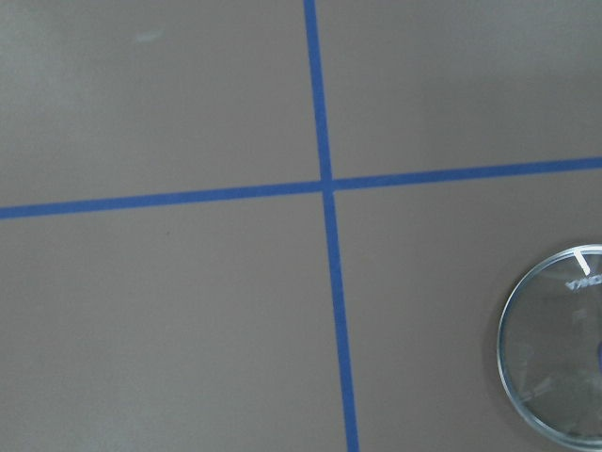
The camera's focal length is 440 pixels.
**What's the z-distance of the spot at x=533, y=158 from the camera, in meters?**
0.380 meters.

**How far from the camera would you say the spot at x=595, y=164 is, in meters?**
0.380 meters.

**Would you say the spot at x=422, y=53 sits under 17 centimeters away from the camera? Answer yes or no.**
No.

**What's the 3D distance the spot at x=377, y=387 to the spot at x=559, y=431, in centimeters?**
15.8 centimeters.

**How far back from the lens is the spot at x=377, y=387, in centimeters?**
37.4 centimeters.

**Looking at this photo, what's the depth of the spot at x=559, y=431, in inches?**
14.5 inches.

